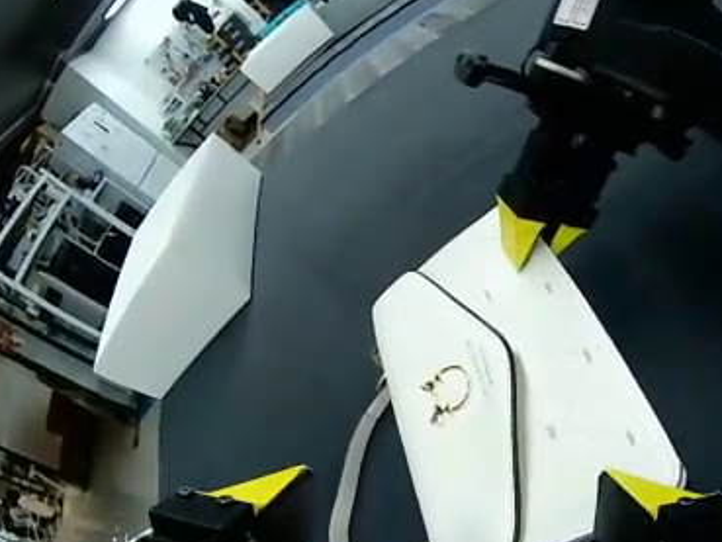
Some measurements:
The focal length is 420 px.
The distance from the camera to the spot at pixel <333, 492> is 306 millimeters.
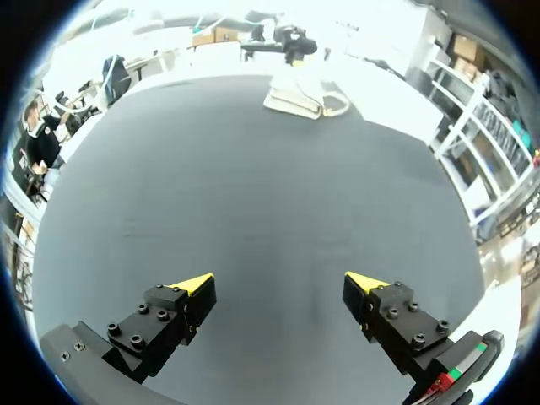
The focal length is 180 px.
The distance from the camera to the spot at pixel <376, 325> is 62 millimeters.
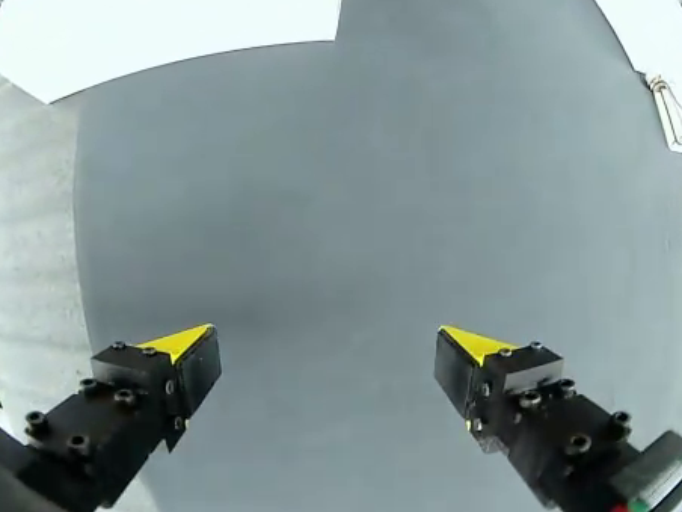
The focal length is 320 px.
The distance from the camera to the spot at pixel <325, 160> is 278 millimeters.
